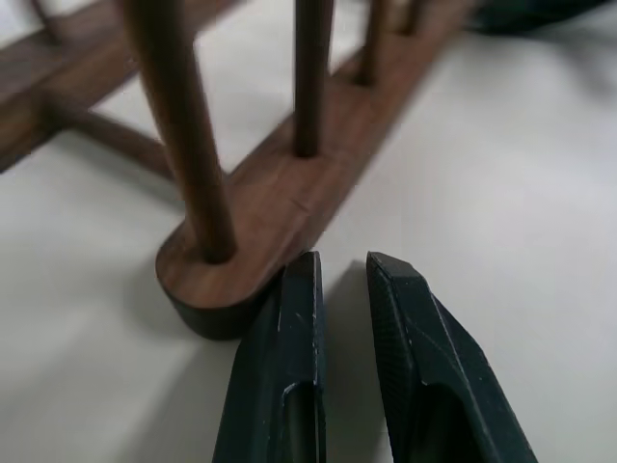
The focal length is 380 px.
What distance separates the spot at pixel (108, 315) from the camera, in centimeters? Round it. about 10 cm
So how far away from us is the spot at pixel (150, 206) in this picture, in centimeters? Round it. about 12 cm
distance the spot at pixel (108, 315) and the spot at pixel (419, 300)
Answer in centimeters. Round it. about 8 cm
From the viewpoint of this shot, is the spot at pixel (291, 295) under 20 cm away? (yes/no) yes
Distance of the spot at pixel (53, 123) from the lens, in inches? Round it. about 6 in
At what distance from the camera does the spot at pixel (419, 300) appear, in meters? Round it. about 0.07 m
